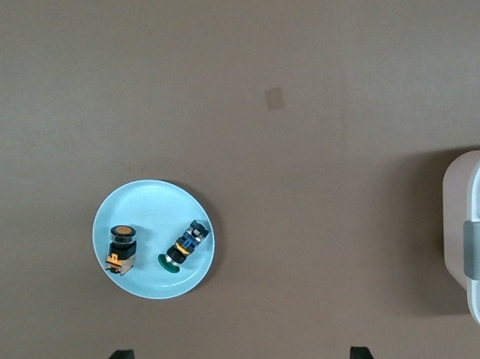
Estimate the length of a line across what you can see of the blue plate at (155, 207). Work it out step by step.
Physical size ~ 18.3 cm
Edge pixels: (153, 180), (153, 298)
Apparent size = 298 - 180 = 118 px
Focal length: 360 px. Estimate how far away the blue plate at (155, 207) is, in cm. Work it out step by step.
Depth = focal length * physical size / apparent size = 360 * 18.3 / 118 = 55.8 cm
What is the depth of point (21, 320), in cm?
59.6
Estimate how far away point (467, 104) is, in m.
0.498
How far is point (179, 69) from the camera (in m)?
0.505
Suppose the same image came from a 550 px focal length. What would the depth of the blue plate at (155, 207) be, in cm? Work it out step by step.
Depth = focal length * physical size / apparent size = 550 * 18.3 / 118 = 85.3 cm
